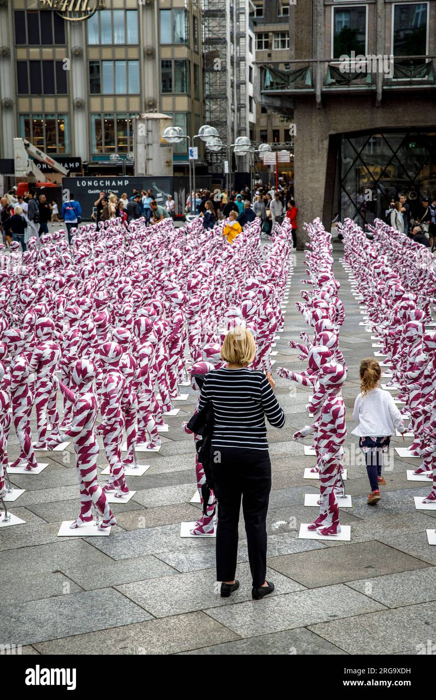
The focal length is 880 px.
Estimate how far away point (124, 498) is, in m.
8.328
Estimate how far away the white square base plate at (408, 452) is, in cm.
965.6
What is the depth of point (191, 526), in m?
7.492
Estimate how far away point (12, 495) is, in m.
8.461
